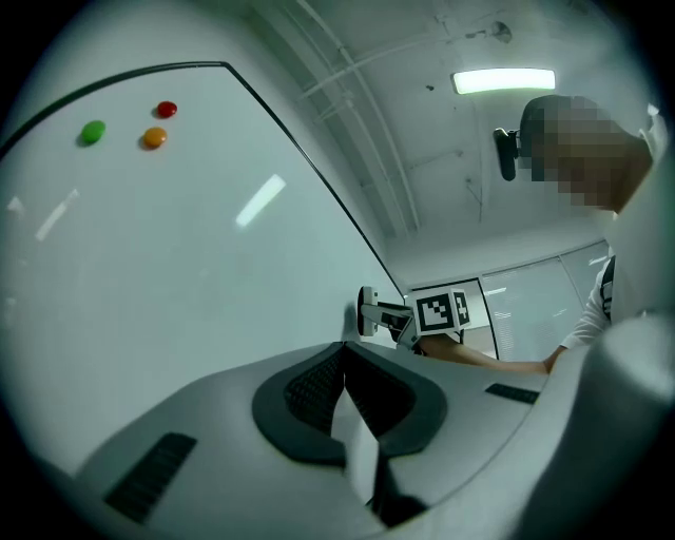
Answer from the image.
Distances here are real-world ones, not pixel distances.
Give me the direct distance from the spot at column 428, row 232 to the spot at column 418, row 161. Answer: 1.16 m
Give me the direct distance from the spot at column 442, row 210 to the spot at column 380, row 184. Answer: 1.28 m
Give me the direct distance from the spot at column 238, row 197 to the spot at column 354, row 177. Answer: 2.15 m
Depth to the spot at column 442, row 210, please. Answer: 2.28 m
